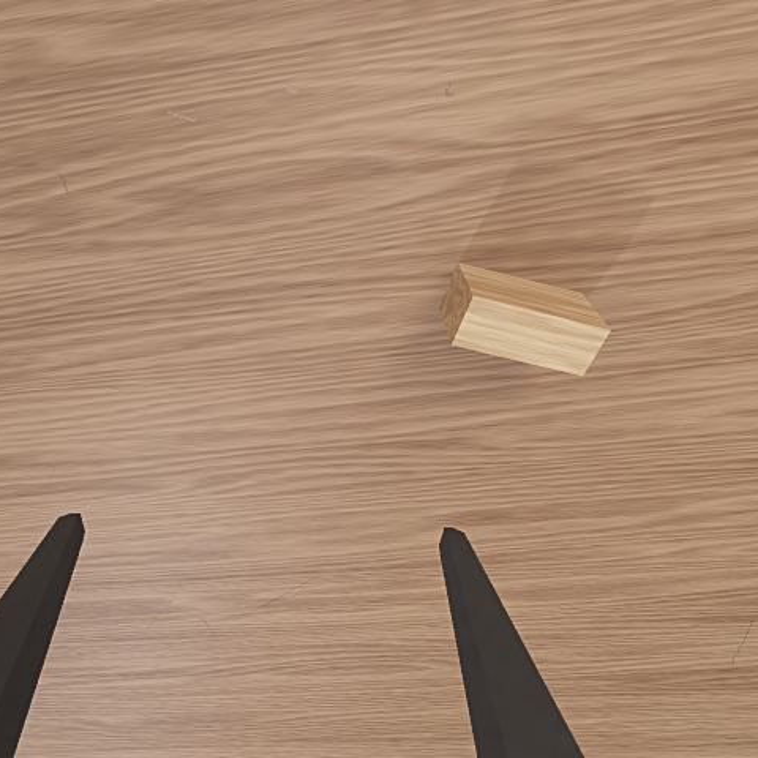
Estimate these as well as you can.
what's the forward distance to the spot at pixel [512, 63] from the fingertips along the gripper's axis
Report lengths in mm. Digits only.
108
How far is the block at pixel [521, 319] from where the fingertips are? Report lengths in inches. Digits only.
4.2
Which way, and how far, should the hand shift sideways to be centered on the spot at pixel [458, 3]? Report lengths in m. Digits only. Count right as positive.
0.048
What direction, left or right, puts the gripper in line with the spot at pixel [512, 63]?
right
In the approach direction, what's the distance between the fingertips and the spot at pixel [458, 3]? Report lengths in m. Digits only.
0.109
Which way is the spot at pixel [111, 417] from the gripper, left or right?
left
